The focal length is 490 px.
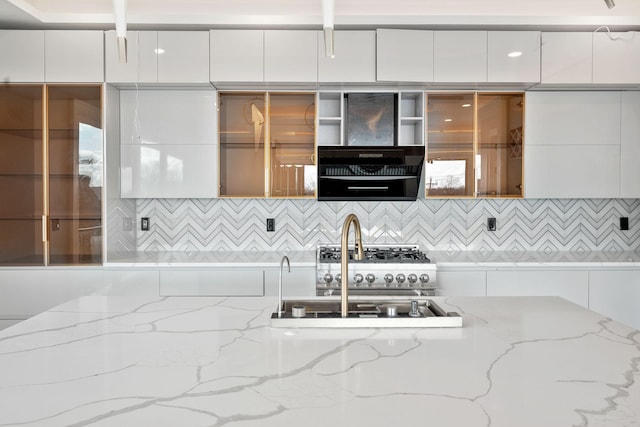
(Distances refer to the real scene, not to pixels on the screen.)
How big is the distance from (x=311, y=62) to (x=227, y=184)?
104 cm

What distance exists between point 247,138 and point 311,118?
1.58 feet

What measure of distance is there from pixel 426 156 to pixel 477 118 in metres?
0.46

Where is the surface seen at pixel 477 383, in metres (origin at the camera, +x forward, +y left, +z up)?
(1.06, -0.34, -0.37)

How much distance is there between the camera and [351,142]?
351 cm

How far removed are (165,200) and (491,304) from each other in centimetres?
273

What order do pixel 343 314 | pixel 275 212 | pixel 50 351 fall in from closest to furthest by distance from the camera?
pixel 50 351, pixel 343 314, pixel 275 212

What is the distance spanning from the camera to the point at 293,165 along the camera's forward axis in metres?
3.54

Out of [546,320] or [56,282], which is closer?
[546,320]

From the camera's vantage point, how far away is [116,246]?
345cm

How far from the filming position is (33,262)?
3.25 m

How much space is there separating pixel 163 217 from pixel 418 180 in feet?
6.46

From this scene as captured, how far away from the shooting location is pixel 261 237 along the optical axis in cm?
385

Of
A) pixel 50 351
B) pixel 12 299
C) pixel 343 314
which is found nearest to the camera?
pixel 50 351

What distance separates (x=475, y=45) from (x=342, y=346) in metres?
2.67

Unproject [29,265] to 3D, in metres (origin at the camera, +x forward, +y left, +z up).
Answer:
(3.24, 1.91, -0.34)

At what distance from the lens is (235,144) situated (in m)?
3.53

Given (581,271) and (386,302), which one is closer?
(386,302)

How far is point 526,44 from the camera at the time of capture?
10.8 feet

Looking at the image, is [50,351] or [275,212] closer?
[50,351]

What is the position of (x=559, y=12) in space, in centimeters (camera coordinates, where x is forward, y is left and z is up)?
(353, -172, 144)

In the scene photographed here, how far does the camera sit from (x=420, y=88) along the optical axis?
346 cm

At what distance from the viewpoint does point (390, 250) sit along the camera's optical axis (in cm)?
363
